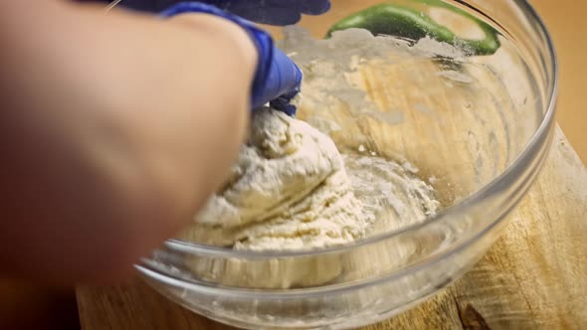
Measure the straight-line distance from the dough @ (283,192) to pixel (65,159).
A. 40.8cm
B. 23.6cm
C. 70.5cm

B

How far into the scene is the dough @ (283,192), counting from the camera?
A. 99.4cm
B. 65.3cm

B

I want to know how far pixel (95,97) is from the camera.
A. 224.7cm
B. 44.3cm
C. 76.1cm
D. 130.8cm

B

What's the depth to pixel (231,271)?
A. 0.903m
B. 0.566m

B

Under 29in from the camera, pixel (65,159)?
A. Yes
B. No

A

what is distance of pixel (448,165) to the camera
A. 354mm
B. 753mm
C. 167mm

B

